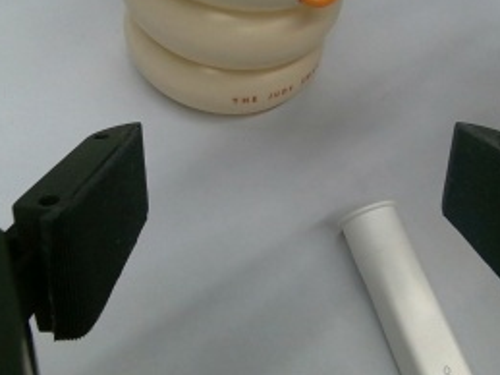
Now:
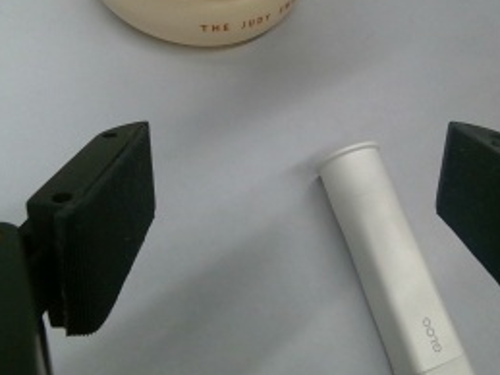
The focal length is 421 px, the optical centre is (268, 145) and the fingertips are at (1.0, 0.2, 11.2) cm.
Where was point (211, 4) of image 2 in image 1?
[240, 80]
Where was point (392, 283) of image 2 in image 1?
[408, 323]
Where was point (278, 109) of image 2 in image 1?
[302, 170]
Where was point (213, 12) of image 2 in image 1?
[242, 86]
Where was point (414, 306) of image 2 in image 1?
[433, 353]
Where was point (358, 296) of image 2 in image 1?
[381, 344]
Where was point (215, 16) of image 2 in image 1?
[244, 90]
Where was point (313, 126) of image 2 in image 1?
[334, 185]
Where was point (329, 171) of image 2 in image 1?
[350, 227]
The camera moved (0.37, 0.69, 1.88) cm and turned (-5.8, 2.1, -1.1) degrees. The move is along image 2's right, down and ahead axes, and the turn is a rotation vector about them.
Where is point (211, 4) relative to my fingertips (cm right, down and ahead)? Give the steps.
Same point in image 1: (240, 80)
Lens distortion: small
Corrected for the turn = (240, 80) rotated by (5.8, -2.1, 1.1) degrees = (225, 35)
Disparity in y = 35 − 4 = 31 px
Pixels from centre = 35 − 145 = -110 px
Depth = (focal length × move down − pixels from centre × move ahead) ÷ disparity = (421 × 0.69 − (-110) × 1.88) ÷ 31 = (290.49 − (-206.8)) ÷ 31 = 497.29 ÷ 31 = 16.0 cm
Right of the camera = (x − centre x) × depth ÷ focal length = (211 − 268) × 16.0 ÷ 421 = -2.2 cm
Down from the camera = (y − centre y) × depth ÷ focal length = (4 − 145) × 16.0 ÷ 421 = -5.4 cm
Offset = (right, down, depth) − fingertips = (-2.2, -5.4, 16.0) − (1.0, 0.2, 11.2) = (-3.2, -5.6, 4.8) cm
If I closed now, would that point be between the fingertips? no
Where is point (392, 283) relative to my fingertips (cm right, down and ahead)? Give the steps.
Same point in image 1: (408, 323)
Lens distortion: small
Corrected for the turn = (408, 323) rotated by (5.8, -2.1, 1.1) degrees = (383, 275)
Disparity in x = 383 − 392 = -9 px, too small to triangulate
Depth by eye ≈ 14.1 cm
Right of the camera = (x − centre x) × depth ÷ focal length = (392 − 268) × 14.1 ÷ 421 = 4.2 cm
Down from the camera = (y − centre y) × depth ÷ focal length = (283 − 145) × 14.1 ÷ 421 = 4.6 cm
Offset = (right, down, depth) − fingertips = (4.2, 4.6, 14.1) − (1.0, 0.2, 11.2) = (3.2, 4.4, 2.9) cm
If I closed now, would that point be between the fingertips? no
